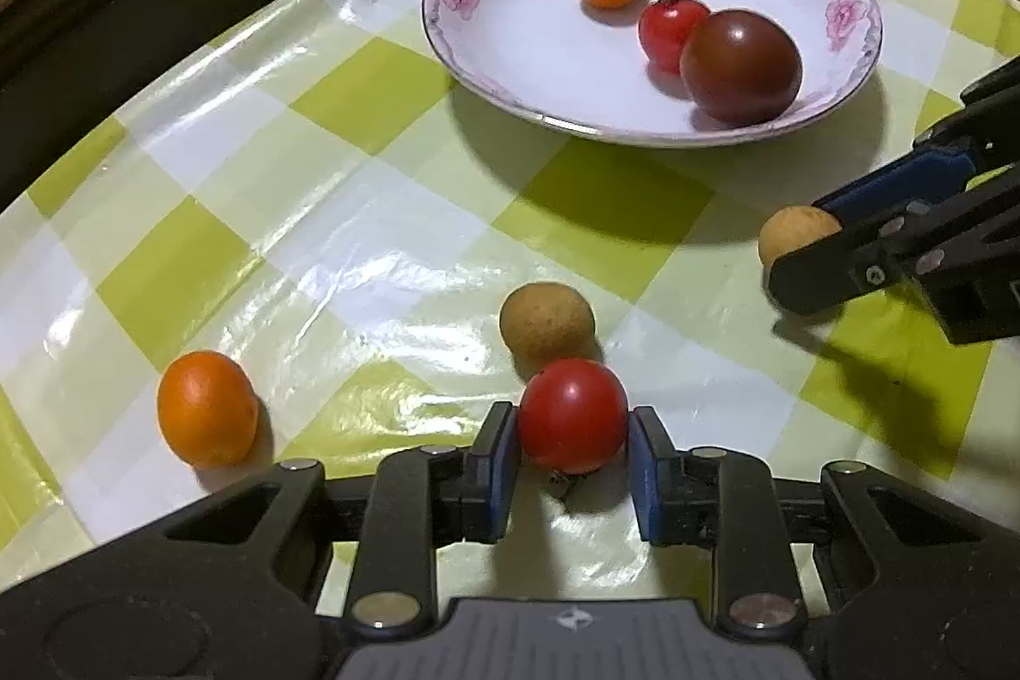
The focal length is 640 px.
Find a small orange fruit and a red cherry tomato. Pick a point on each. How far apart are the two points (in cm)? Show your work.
Small orange fruit: at (207, 401), depth ≈ 15.3 cm
Red cherry tomato: at (570, 420), depth ≈ 15.1 cm
Offset across the image ≈ 10.0 cm
Depth offset = 15.3 − 15.1 = 0.2 cm
Distance = √(offset across the image² + depth offset²) = √(10.0² + 0.2²) = 10.0 cm
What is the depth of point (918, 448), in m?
0.17
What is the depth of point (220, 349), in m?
0.19
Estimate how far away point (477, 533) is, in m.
0.11
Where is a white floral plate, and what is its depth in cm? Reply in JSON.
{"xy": [508, 24], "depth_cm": 26.1}
